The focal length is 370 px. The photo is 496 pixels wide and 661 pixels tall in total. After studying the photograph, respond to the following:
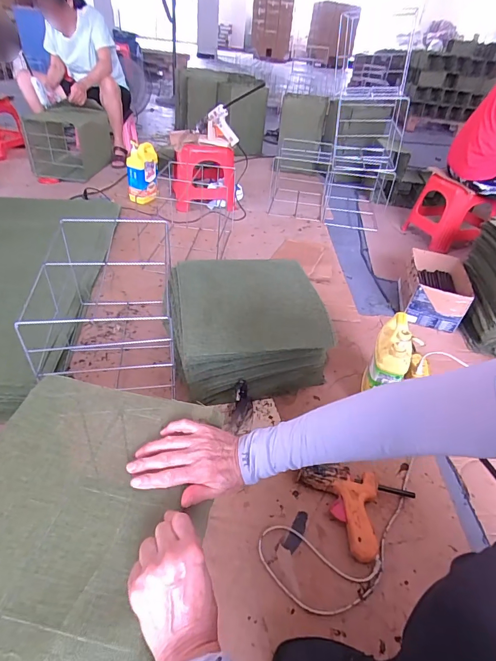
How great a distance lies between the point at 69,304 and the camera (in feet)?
3.421

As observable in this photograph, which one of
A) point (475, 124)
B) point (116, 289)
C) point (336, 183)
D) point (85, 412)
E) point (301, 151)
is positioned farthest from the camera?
point (336, 183)

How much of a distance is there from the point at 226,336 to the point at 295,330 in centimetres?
15.1

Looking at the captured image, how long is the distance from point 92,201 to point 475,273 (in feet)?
4.875

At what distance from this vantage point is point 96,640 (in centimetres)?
32.3

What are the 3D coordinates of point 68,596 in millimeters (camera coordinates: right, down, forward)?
(-170, 251, 348)

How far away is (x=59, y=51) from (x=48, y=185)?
78.0 centimetres

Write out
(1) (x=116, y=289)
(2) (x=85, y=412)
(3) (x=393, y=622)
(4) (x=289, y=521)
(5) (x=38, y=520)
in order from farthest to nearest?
(1) (x=116, y=289)
(4) (x=289, y=521)
(3) (x=393, y=622)
(2) (x=85, y=412)
(5) (x=38, y=520)

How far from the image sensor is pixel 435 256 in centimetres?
131.7

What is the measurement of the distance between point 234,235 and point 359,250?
54.1cm

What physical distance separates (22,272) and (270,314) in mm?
795

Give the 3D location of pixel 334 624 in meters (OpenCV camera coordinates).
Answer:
(0.134, 0.456, 0.571)

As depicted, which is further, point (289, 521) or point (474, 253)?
point (474, 253)

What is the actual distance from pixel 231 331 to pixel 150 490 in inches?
16.14

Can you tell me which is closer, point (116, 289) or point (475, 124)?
point (116, 289)

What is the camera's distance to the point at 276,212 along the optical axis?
5.987ft

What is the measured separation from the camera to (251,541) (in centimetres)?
65.0

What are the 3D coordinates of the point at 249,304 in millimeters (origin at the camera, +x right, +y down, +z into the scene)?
(3, -62, 859)

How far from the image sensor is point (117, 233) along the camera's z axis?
1394 millimetres

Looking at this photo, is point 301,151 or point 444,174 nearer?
point 444,174

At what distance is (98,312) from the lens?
43.49 inches

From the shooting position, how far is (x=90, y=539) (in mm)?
391

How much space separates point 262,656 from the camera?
534 millimetres
